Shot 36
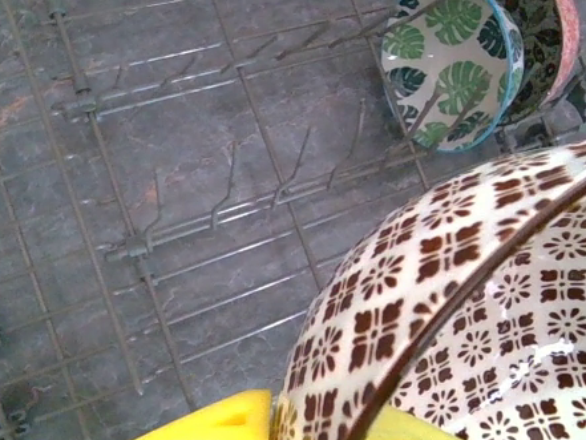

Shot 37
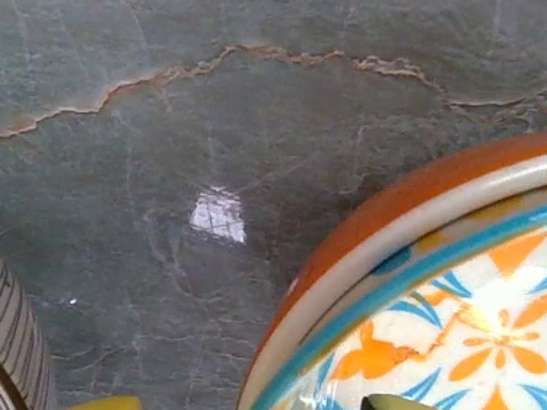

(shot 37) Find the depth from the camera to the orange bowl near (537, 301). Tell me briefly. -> About 120 mm from the camera.
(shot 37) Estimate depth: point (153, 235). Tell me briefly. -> Depth: 142 mm.
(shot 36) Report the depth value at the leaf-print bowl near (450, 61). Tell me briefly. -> Around 417 mm.
